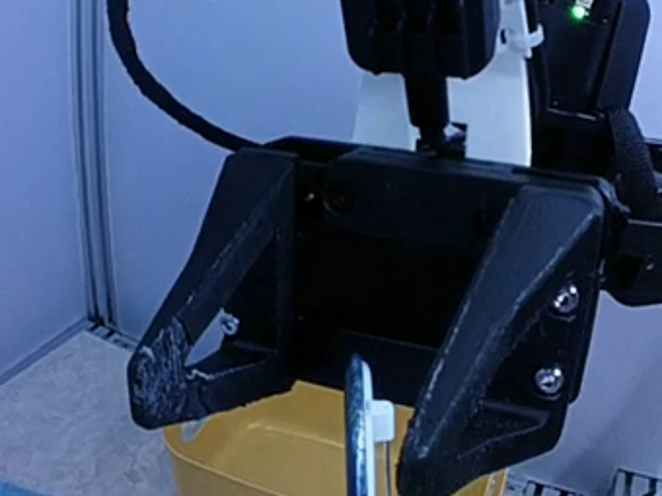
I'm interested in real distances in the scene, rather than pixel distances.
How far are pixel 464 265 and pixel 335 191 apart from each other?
36mm

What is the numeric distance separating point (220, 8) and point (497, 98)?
62.1 cm

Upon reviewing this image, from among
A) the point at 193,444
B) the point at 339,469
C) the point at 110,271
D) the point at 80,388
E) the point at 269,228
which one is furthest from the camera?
the point at 110,271

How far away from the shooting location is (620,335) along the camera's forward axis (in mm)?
675

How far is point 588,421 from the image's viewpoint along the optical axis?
730mm

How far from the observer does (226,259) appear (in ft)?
0.491

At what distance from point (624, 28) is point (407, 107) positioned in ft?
0.358

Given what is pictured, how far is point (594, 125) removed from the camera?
0.233 m

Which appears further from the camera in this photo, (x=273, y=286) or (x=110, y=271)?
(x=110, y=271)

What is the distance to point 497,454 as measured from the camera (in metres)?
0.146

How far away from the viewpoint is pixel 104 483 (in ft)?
2.214

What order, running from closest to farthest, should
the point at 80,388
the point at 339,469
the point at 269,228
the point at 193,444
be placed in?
the point at 269,228 → the point at 193,444 → the point at 339,469 → the point at 80,388

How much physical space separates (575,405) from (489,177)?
0.648 meters

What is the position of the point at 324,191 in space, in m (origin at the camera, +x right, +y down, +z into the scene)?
(-0.002, -0.014, 0.171)

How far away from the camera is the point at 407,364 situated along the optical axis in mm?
168

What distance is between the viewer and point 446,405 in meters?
0.116

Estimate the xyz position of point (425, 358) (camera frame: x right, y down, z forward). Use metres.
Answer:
(0.023, 0.028, 0.168)

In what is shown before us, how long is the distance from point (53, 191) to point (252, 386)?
768 millimetres

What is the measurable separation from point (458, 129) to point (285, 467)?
61.4cm

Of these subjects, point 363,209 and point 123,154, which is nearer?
point 363,209

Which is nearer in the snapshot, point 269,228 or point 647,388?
point 269,228

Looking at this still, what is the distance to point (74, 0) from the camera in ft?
2.543

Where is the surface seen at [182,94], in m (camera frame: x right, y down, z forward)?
(-0.178, -0.181, 0.793)
